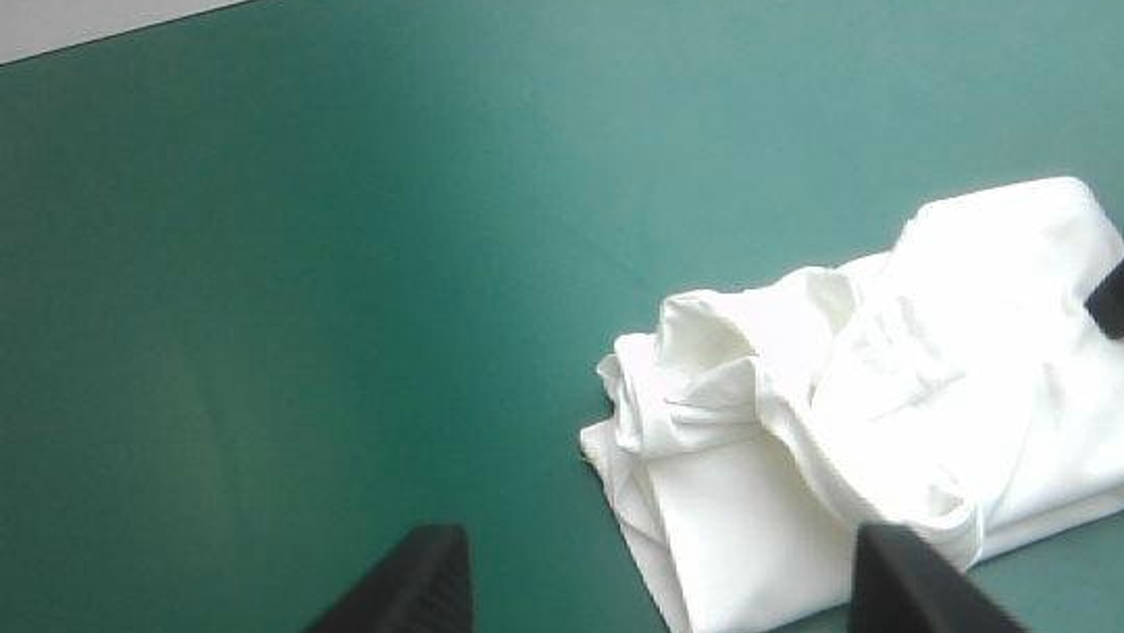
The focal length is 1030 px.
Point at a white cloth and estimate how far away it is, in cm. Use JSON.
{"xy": [931, 386], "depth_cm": 45.1}
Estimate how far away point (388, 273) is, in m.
0.533
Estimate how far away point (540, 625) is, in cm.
44.4
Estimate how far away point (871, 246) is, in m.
0.518
